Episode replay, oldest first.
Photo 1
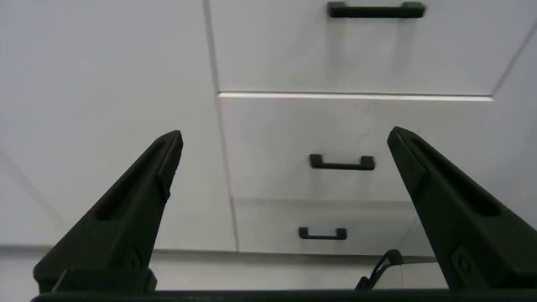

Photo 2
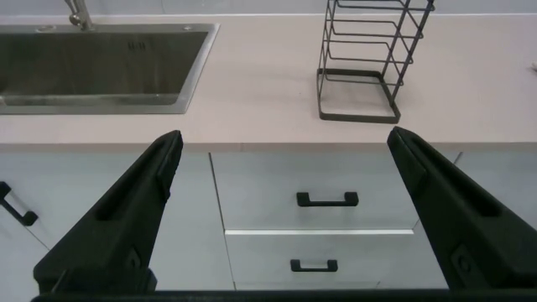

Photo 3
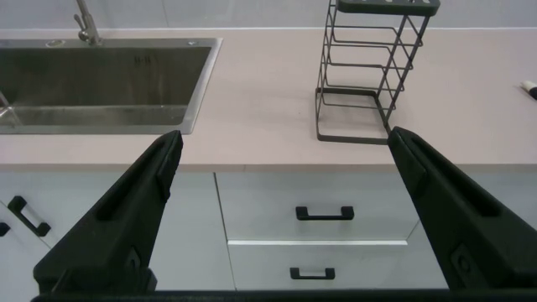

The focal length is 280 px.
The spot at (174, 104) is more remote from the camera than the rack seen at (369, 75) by 18.6 cm.
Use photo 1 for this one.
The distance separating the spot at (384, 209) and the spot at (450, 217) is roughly 47.9 cm.
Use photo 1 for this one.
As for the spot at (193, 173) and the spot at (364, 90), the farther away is the spot at (193, 173).
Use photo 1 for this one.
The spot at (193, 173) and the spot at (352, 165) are 26.2 cm apart.
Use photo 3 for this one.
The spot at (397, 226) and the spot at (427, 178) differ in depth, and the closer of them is the spot at (427, 178).
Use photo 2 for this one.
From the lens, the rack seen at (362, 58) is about 59.9 cm away.
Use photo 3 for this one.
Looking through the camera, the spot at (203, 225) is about 52.4 cm away.
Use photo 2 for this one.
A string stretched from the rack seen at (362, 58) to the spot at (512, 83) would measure 28.1 cm.
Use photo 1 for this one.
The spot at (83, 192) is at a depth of 50.1 cm.
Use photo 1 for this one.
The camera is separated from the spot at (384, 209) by 53.0 cm.
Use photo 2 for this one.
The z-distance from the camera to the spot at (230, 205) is 48.4 cm.
